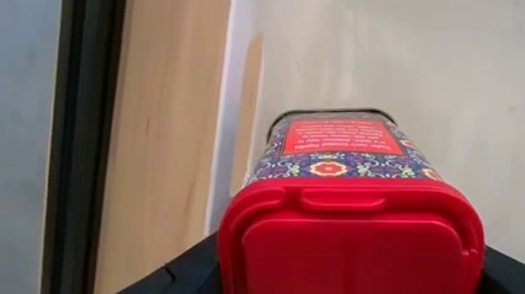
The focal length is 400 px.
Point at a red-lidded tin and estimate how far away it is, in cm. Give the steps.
Pixel: (351, 242)
Opposite edges: (218, 247), (483, 247)
Span in pixels = 483 - 218 = 265 px
Physical span ≈ 4.7 cm
Depth = focal length * physical span / span in pixels = 400 * 4.7 / 265 = 7.1 cm
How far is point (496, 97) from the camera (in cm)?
17.6
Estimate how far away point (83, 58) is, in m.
0.191
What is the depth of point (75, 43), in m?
0.190
